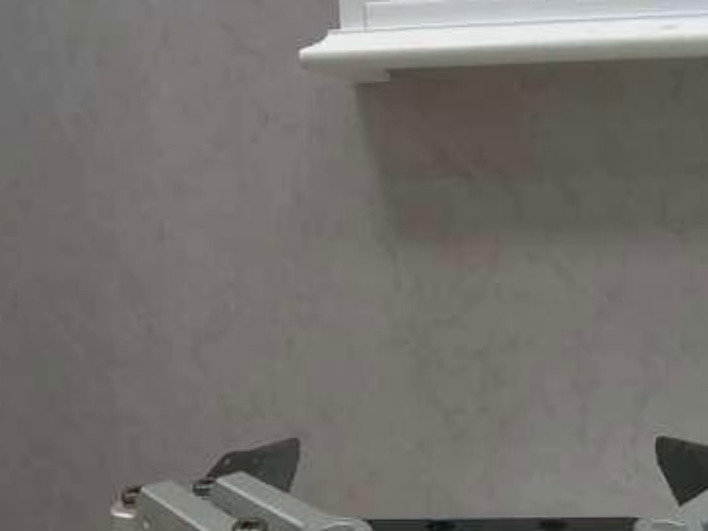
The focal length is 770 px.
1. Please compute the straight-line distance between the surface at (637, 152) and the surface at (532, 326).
around 15.8 cm
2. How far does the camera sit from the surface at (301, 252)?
around 64.0 cm
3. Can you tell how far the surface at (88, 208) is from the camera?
around 68.3 cm
